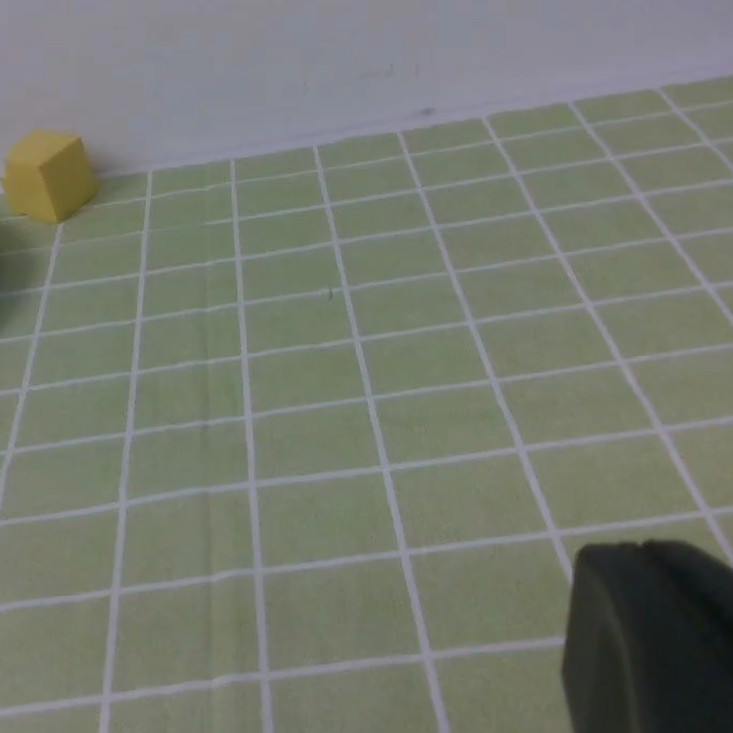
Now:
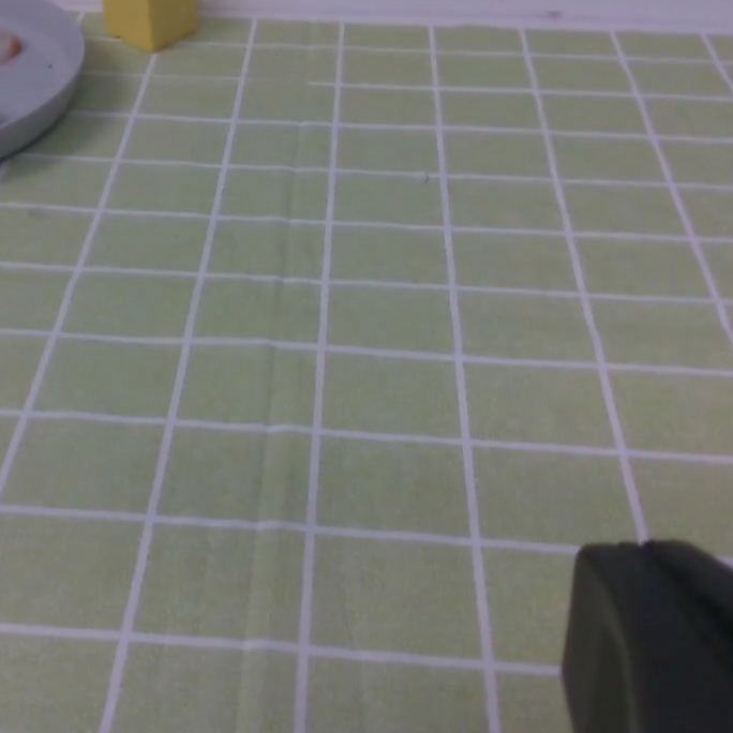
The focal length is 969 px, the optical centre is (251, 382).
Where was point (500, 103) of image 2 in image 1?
[389, 207]
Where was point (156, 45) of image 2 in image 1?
[60, 215]
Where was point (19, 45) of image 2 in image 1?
out of view
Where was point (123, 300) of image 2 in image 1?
[56, 475]
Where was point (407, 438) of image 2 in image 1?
[346, 561]
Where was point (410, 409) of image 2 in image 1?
[345, 530]
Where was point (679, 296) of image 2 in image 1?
[585, 363]
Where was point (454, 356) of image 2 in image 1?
[381, 467]
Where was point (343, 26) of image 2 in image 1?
[233, 162]
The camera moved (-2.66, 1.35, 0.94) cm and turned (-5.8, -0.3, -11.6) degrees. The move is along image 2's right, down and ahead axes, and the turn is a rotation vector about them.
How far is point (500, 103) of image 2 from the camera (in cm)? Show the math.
Same point in image 1: (389, 207)
Lens distortion: small
With the camera's turn undone = (389, 207) rotated by (5.8, 0.3, 11.6) degrees = (440, 137)
Disparity in x = 440 - 500 = -60 px
Pixels from centre = 440 - 251 = 189 px
Depth = (focal length * move right - pixels from centre * move ahead) / disparity = (969 * (-2.66) - 189 * 0.94) / (-60) = (-2577.54 - 177.66) / (-60) = -2755.2 / (-60) = 45.9 cm
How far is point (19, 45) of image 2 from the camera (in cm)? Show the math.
Same point in image 1: out of view, so can't triangulate
Depth: about 50.7 cm
